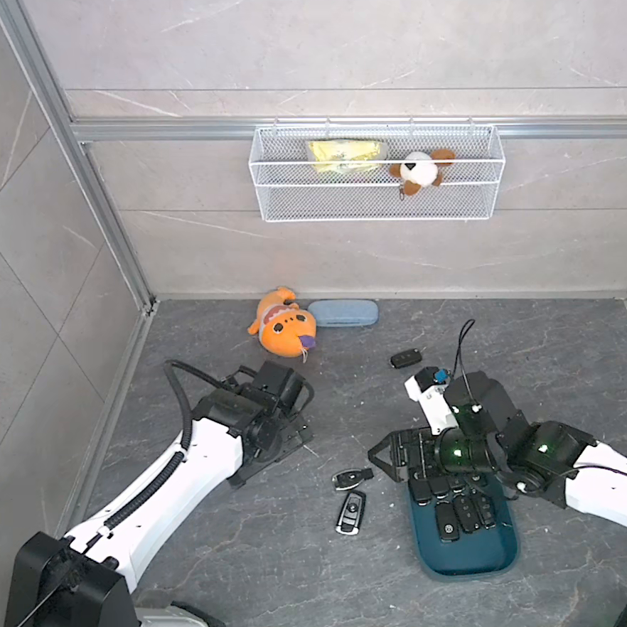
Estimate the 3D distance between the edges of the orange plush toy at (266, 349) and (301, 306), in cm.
11.8
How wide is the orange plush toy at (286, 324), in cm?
16.3
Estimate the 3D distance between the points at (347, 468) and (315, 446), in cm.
8.0
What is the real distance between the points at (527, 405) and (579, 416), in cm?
9.9
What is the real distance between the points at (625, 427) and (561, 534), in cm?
27.2
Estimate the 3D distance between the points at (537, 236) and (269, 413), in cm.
79.1
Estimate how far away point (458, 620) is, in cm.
79.4
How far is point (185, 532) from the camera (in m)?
0.884
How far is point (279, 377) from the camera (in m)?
0.659
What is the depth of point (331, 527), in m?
0.883
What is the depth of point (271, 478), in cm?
94.5
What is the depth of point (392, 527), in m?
0.887
